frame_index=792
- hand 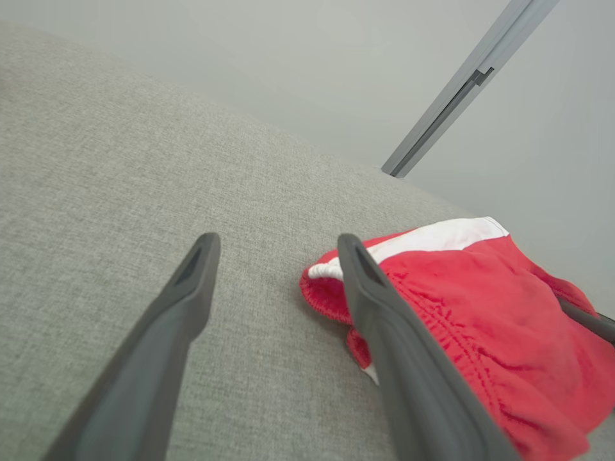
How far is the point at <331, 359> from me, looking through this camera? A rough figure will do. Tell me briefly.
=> The camera depth at the point at <331, 359> is 157mm.
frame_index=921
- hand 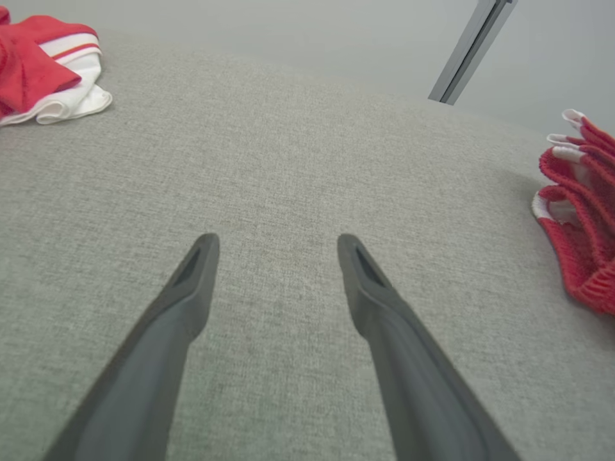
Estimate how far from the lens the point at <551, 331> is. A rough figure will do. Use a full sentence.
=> Looking through the camera, the point at <551, 331> is about 172mm away.
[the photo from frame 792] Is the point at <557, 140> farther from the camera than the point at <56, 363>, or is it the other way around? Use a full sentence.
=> Depth comparison of the point at <557, 140> and the point at <56, 363>: the farther is the point at <557, 140>.
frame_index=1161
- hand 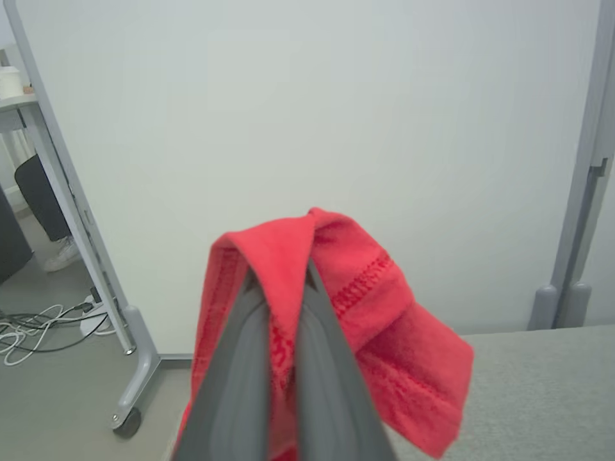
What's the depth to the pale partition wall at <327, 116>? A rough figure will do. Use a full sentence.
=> The pale partition wall at <327, 116> lies at roughly 545mm from the camera.
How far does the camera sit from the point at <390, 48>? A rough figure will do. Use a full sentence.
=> In camera coordinates, the point at <390, 48> has a depth of 496mm.
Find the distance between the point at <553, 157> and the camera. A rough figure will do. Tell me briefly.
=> The point at <553, 157> lies at roughly 556mm from the camera.
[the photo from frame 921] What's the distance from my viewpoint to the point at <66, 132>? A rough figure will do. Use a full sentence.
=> The range from the camera to the point at <66, 132> is 183mm.
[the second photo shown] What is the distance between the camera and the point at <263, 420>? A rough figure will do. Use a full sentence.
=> The point at <263, 420> has a depth from the camera of 117mm.
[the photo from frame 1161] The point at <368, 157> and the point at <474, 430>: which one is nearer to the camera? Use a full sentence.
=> Looking at the point at <368, 157> and the point at <474, 430>, the camera sits closer to the point at <474, 430>.
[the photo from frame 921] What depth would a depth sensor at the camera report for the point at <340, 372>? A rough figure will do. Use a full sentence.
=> From where the picture was taken, the point at <340, 372> is about 134mm away.
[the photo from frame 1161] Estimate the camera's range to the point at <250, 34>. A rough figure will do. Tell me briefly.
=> The point at <250, 34> sits 496mm from the camera.
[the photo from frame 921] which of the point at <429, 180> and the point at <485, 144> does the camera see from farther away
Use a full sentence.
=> Of the point at <429, 180> and the point at <485, 144>, the one with the larger depth is the point at <485, 144>.
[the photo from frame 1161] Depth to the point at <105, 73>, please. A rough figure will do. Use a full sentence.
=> The image puts the point at <105, 73> at a depth of 529mm.
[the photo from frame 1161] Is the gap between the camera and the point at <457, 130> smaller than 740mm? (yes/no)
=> yes
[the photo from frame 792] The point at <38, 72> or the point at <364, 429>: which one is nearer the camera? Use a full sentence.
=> The nearer to the camera, of the point at <38, 72> and the point at <364, 429>, is the point at <364, 429>.
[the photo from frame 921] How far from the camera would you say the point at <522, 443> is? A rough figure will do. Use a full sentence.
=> The point at <522, 443> has a depth from the camera of 135mm.
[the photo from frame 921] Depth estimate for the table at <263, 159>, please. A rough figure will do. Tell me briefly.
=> The table at <263, 159> lies at roughly 206mm from the camera.
